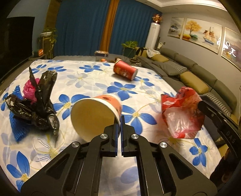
How far is point (126, 28) beyond point (131, 113) as seen from the camera?
=> Approx. 2.34 m.
How far is point (190, 50) beyond point (52, 38) as seen from the camera?
=> Approx. 0.26 m.
How far is point (117, 94) beyond point (129, 165) as seen from the camera?
=> Approx. 0.16 m.
